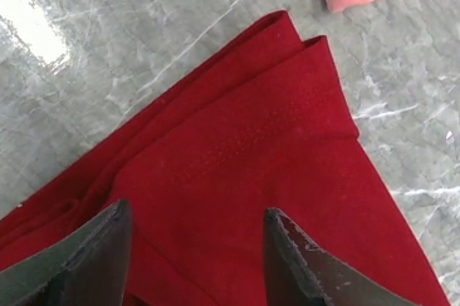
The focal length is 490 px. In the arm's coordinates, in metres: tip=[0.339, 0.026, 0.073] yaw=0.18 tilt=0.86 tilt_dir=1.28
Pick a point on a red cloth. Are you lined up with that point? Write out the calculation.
Red cloth: pixel (251, 136)
Going straight down, the gripper lands at: (138, 185)
Gap right in the picture ≈ 0.049 m
Gap up in the picture ≈ 0.019 m
Picture right, in the arm's axes = (cos(yaw), sin(yaw)) = (cos(0.18), sin(0.18)) = (0.984, 0.179)
Picture up, in the arm's axes = (-sin(yaw), cos(yaw)) = (-0.179, 0.984)
Move = gap right · picture right + gap up · picture up = 0.049 · (0.984, 0.179) + 0.019 · (-0.179, 0.984) = (0.045, 0.027) m
Target = tip + move = (0.339, 0.026) + (0.045, 0.027) = (0.384, 0.053) m
Length of the move = √(0.045² + 0.027²) = 0.052 m
Lined up (within 0.02 m)? 0.052 ≥ 0.02, so no
